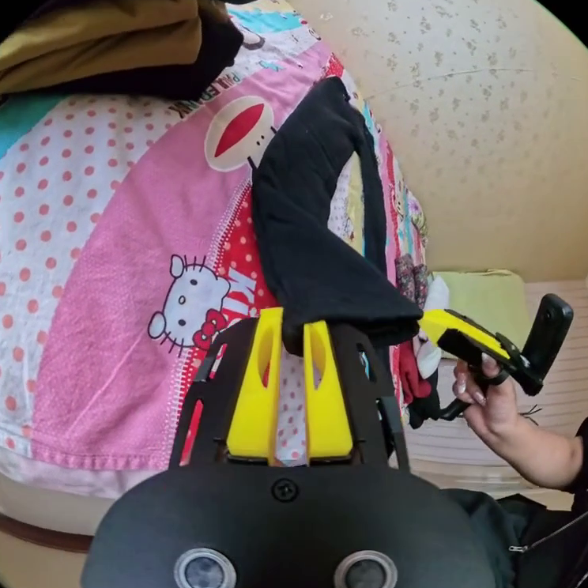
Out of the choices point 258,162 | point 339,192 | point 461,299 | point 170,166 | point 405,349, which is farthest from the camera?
point 461,299

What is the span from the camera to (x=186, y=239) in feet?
1.36

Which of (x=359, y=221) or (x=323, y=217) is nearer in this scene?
(x=323, y=217)

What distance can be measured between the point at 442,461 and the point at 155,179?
4610mm

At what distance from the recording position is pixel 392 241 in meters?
1.74

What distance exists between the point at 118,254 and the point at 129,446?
317mm

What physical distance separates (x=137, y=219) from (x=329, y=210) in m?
0.69

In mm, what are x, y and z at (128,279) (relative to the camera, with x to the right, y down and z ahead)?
(-273, -30, 308)

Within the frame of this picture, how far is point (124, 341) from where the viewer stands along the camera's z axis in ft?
0.94

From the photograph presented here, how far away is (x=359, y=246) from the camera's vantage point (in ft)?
3.56

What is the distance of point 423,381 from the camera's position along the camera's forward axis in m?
1.59

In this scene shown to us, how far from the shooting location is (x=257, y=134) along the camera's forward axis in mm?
595

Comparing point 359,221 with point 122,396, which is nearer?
point 122,396

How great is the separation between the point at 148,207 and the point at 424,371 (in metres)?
1.95

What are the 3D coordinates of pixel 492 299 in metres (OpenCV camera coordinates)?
(3.547, -0.003, 3.023)

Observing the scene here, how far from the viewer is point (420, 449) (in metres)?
2.82

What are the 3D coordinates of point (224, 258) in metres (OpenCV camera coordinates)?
(-0.155, -0.081, 0.485)

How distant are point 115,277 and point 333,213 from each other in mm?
804

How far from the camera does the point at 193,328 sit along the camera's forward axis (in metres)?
0.40

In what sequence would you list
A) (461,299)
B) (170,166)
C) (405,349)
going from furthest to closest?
(461,299), (405,349), (170,166)

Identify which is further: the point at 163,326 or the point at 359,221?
the point at 359,221

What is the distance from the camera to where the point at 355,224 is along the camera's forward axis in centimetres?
107.7

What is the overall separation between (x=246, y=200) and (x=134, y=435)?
573 mm
